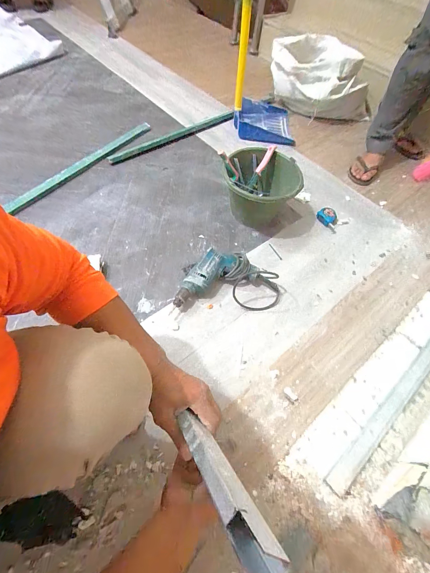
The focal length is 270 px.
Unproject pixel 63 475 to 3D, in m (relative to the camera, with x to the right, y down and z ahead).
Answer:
(-0.148, 0.185, 0.262)

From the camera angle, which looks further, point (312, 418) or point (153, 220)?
point (153, 220)

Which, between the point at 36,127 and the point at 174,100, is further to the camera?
the point at 174,100

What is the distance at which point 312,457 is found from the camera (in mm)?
585

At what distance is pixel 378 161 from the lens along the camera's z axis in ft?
3.457

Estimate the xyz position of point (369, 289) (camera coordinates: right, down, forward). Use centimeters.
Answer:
(47.5, 0.8, 82.2)

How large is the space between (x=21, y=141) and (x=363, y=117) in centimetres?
153.9

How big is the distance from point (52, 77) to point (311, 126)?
1.302m

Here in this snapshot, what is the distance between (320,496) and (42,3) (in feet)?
9.812

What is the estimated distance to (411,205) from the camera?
1015 millimetres

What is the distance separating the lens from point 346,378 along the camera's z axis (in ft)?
2.215

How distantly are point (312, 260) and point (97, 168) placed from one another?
33.76 inches

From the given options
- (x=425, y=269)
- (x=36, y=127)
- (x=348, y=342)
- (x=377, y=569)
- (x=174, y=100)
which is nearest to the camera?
(x=377, y=569)

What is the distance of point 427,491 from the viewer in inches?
17.94

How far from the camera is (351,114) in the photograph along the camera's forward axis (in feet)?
4.105

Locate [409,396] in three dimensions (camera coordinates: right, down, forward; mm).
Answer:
(473, 267, 651)

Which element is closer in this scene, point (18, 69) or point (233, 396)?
point (233, 396)

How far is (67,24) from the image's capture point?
1.838m

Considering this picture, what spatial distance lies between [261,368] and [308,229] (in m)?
0.524

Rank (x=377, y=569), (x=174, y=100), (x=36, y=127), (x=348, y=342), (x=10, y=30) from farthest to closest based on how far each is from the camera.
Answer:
(x=10, y=30) > (x=174, y=100) > (x=36, y=127) > (x=348, y=342) > (x=377, y=569)

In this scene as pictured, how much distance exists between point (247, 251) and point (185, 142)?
0.630 metres

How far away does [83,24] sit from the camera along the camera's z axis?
1.806 metres

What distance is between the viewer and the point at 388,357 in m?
0.707
